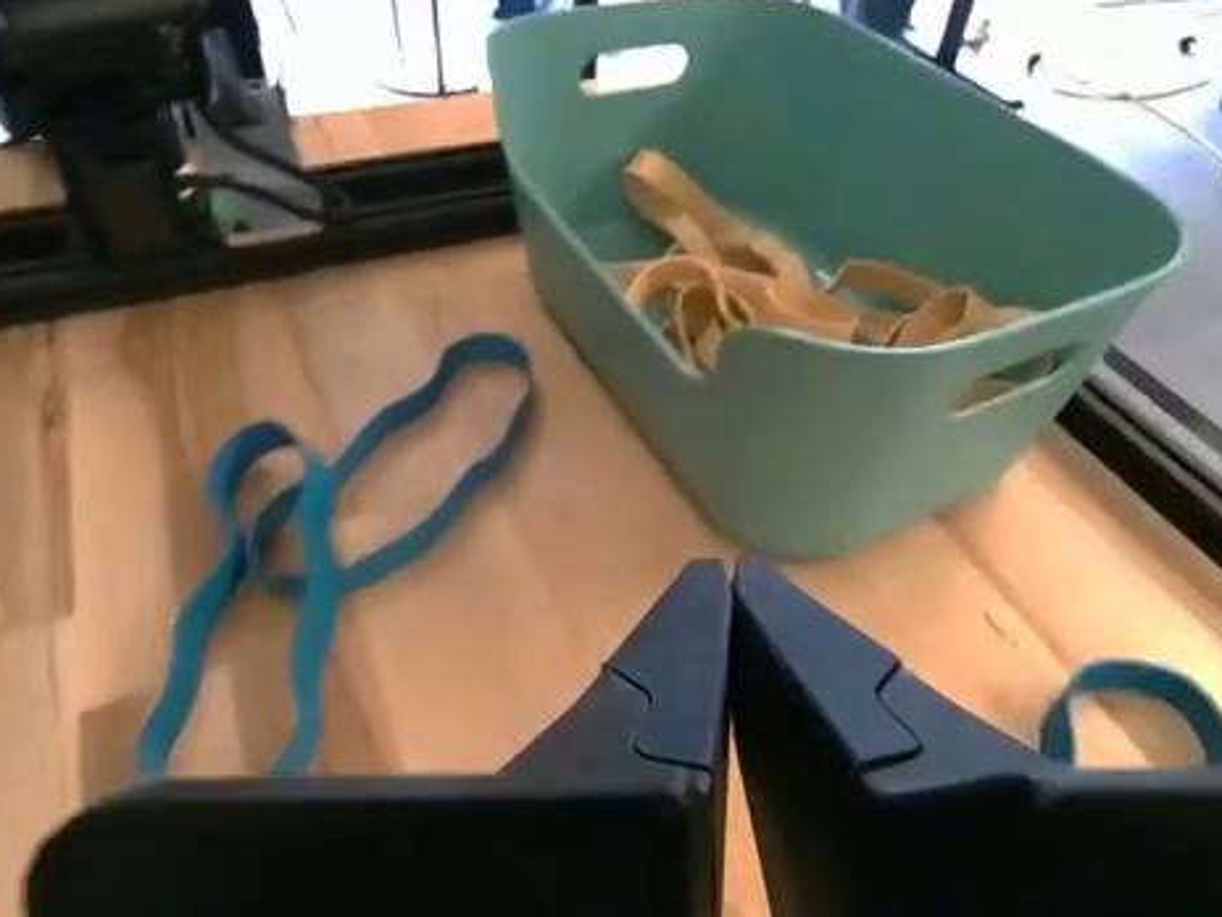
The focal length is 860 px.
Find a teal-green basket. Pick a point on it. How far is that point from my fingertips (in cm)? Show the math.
Where the fingertips would meet: at (739, 593), depth ≈ 10.9 cm
Teal-green basket: at (817, 444), depth ≈ 27.0 cm
Forward = object depth - fingertip depth = 27.0 - 10.9 = 16.1 cm
Right of the fingertips ≈ 4.0 cm
Down from the fingertips ≈ -2.0 cm
Distance = sqrt(forward^2 + right^2 + down^2) = sqrt(16.1^2 + 4.0^2 + (-2.0)^2) = 16.7 cm
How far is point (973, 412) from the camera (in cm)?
28.2
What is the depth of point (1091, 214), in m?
0.332
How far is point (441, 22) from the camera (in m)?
2.697
